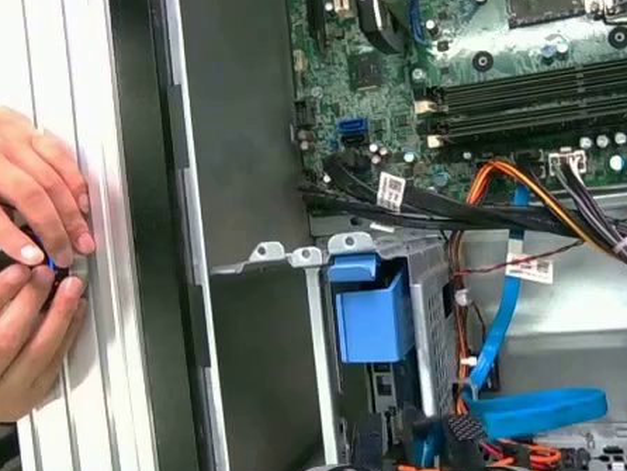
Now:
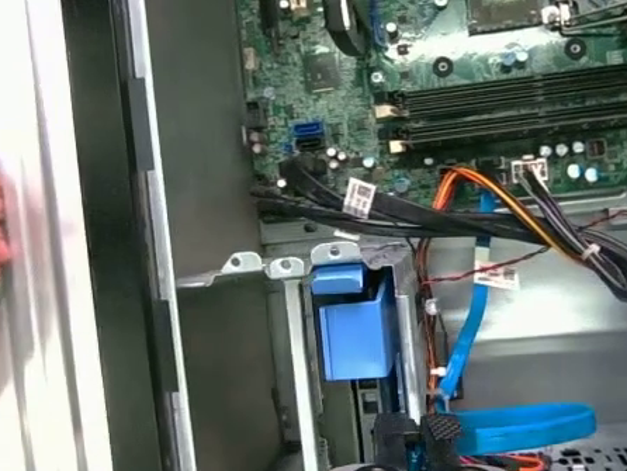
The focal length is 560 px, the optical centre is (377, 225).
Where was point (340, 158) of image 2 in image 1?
[382, 153]
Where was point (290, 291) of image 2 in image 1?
[310, 279]
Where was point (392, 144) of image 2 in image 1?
[430, 138]
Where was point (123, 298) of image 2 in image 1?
[162, 282]
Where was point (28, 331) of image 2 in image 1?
[109, 313]
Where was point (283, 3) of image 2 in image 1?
[328, 6]
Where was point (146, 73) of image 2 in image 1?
[183, 80]
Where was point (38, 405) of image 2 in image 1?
[118, 380]
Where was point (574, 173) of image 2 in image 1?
[617, 165]
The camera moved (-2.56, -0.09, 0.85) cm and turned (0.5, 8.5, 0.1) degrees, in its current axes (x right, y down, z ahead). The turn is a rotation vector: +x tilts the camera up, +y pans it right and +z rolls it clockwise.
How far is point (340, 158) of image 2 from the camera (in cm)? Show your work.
Same point in image 1: (382, 153)
Lens distortion: small
With the camera's turn undone = (382, 153) rotated by (-0.5, -8.5, -0.1) degrees = (298, 157)
Shift in x = 298 - 340 = -42 px
Pixels from centre = 298 - 377 = -79 px
Depth = (focal length * move right - pixels from centre * move ahead) / shift = (560 * (-2.56) - (-79) * 0.85) / (-42) = (-1433.6 - (-67.15)) / (-42) = -1366.45 / (-42) = 32.5 cm
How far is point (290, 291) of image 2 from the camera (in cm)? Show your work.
Same point in image 1: (310, 279)
Lens distortion: small
With the camera's turn undone = (310, 279) rotated by (-0.5, -8.5, -0.1) degrees = (224, 286)
Shift in x = 224 - 290 = -66 px
Pixels from centre = 224 - 377 = -153 px
Depth = (focal length * move right - pixels from centre * move ahead) / shift = (560 * (-2.56) - (-153) * 0.85) / (-66) = (-1433.6 - (-130.05)) / (-66) = -1303.55 / (-66) = 19.8 cm
